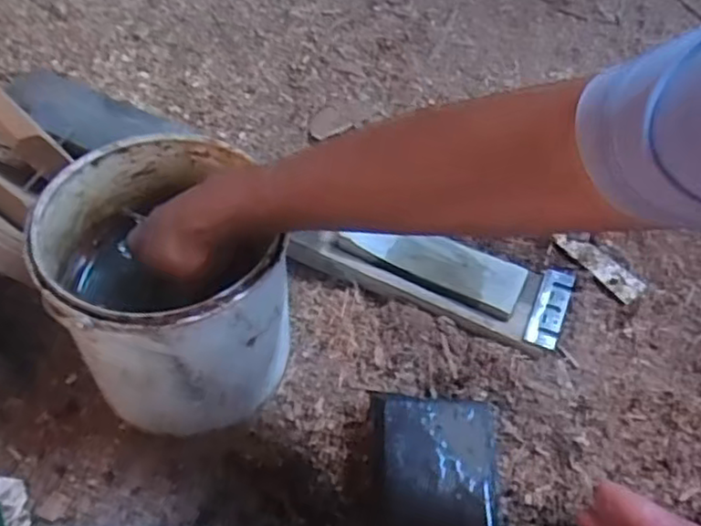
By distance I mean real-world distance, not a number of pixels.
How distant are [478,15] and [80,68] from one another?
537 millimetres

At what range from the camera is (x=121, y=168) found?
1.773 ft

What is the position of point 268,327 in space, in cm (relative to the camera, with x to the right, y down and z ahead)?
(-6.1, 4.8, 50.7)

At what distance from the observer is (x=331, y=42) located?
2.994ft

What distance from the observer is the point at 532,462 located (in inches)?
21.72

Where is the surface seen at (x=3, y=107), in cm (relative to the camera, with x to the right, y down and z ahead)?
(-31.5, -14.1, 61.2)

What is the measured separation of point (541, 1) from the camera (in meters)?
0.946

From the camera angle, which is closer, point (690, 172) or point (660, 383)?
point (690, 172)

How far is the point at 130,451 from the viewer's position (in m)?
0.561

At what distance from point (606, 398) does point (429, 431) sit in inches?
6.70

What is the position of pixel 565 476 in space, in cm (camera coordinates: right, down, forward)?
(17.4, 17.3, 54.6)

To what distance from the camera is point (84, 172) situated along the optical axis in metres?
0.520

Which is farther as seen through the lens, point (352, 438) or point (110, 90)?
point (110, 90)

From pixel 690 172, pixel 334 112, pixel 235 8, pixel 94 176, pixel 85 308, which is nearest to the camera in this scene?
pixel 690 172

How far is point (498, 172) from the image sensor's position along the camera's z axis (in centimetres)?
34.6

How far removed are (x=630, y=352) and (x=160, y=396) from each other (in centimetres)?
40.9

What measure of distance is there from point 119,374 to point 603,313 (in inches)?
16.96

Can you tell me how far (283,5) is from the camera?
3.161 feet

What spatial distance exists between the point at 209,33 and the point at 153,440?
0.585 metres

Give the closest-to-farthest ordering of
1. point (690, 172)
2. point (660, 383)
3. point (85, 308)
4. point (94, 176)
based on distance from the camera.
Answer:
point (690, 172)
point (85, 308)
point (94, 176)
point (660, 383)

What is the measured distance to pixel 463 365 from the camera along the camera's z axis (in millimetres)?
589

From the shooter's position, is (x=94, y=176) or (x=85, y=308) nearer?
(x=85, y=308)

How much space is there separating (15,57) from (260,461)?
611 mm
